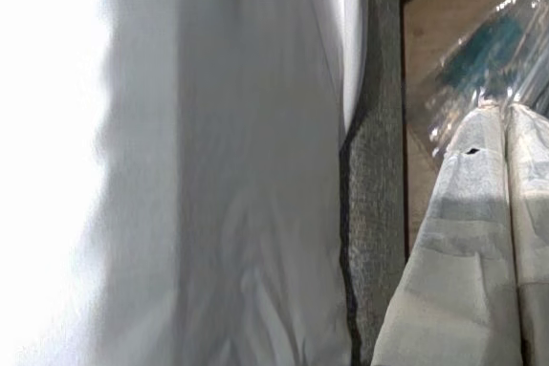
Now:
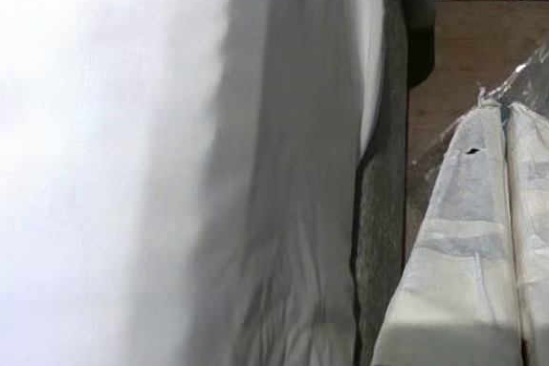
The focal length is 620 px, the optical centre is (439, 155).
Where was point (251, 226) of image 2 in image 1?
[184, 350]
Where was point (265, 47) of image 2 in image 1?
[181, 94]
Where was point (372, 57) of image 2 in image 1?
[349, 18]
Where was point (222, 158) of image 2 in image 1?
[127, 285]
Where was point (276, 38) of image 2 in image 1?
[200, 71]
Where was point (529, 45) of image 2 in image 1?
out of view
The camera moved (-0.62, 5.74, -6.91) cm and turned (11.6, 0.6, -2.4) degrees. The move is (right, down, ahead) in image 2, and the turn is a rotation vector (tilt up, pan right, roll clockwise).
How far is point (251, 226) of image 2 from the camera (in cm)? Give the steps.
Same point in image 1: (184, 350)
Lens distortion: small
Corrected for the turn = (184, 350) rotated by (-11.6, -0.6, 2.4) degrees = (142, 488)
Shift in y = 488 - 226 = 262 px
Pixels from centre = 488 - 155 = 333 px
Depth = (focal length * move down - pixels from centre * move ahead) / shift = (620 * 5.74 - 333 * (-6.91)) / 262 = (3558.8 - (-2301.03)) / 262 = 5859.83 / 262 = 22.4 cm
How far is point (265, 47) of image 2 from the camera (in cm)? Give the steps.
Same point in image 1: (181, 94)
Lens distortion: small
Corrected for the turn = (181, 94) rotated by (-11.6, -0.6, 2.4) degrees = (174, 209)
Shift in y = 209 - 47 = 162 px
Pixels from centre = 209 - 155 = 54 px
Depth = (focal length * move down - pixels from centre * move ahead) / shift = (620 * 5.74 - 54 * (-6.91)) / 162 = (3558.8 - (-373.14)) / 162 = 3931.94 / 162 = 24.3 cm
